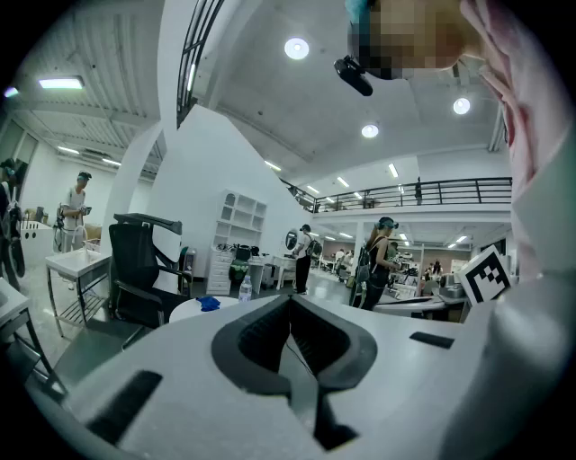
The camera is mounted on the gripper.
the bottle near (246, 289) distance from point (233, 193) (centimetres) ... 221
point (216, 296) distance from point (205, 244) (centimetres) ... 97
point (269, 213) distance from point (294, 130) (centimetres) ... 440
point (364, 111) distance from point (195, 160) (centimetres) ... 525
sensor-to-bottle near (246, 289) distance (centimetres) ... 69
